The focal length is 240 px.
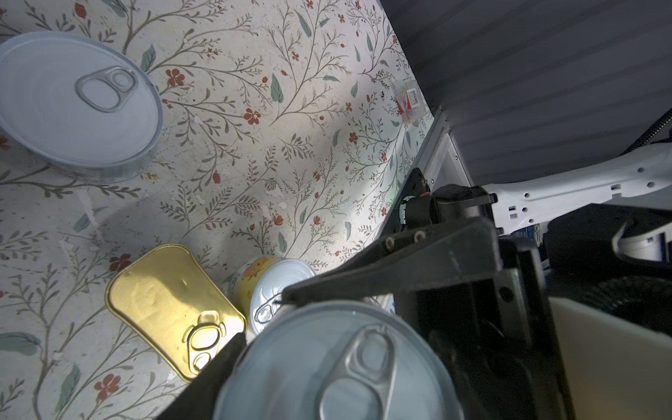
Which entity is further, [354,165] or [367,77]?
[367,77]

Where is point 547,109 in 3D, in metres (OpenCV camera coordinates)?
(0.437, -0.195, 0.488)

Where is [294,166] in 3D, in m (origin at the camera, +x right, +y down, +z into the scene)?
(-0.054, -0.053, 0.303)

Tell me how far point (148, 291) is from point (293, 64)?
286mm

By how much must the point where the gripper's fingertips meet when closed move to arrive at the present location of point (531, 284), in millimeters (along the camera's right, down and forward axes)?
(80, -22, 2)

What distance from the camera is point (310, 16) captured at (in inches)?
13.22

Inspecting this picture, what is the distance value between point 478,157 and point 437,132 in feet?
0.539

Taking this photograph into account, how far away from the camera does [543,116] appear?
0.499 meters

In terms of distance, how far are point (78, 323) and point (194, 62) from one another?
0.754 feet

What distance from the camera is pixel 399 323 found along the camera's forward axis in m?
0.076

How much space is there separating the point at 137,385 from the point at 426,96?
68.6cm

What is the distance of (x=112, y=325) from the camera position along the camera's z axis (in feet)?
0.612

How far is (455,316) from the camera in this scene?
117 mm

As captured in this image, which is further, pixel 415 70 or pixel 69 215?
pixel 415 70

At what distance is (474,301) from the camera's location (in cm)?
11.1

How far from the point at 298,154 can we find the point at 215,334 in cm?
20.6

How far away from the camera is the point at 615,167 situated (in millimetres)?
288

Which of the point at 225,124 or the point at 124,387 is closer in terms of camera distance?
the point at 124,387

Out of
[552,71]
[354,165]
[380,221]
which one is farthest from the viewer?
[552,71]

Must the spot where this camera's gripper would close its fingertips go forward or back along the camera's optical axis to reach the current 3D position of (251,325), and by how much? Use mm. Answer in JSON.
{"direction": "forward", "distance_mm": 104}

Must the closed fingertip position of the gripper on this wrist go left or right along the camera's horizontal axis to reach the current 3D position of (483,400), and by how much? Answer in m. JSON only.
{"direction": "right", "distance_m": 0.040}

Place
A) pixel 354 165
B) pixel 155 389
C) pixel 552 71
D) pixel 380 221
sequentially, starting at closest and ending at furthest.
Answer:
pixel 155 389 → pixel 354 165 → pixel 380 221 → pixel 552 71

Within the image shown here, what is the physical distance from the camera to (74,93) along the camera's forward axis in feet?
0.459

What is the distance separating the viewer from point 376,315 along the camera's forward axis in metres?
0.076

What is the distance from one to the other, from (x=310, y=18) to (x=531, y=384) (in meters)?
0.414

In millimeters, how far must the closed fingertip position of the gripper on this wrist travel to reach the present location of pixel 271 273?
131

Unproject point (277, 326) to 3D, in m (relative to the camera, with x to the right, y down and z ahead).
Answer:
(-0.018, 0.033, 0.071)
